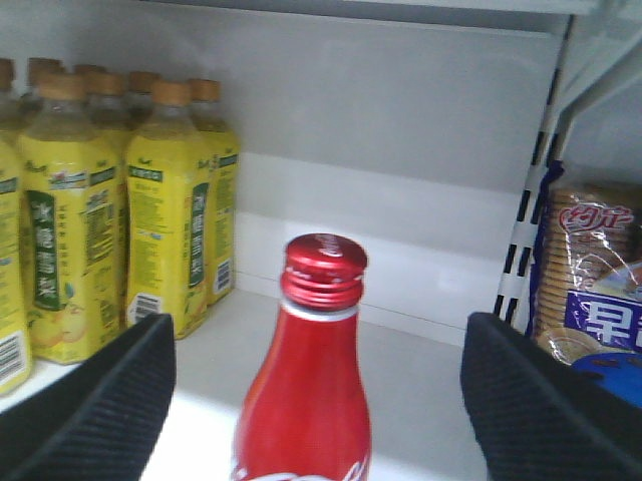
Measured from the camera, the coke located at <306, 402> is 0.172 m away.
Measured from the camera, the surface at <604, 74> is 0.237 m away.
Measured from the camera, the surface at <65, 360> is 0.400 m away.
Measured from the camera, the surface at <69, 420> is 0.072 m away.
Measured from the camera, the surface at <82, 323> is 0.394 m away.
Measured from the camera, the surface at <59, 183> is 0.358 m away.
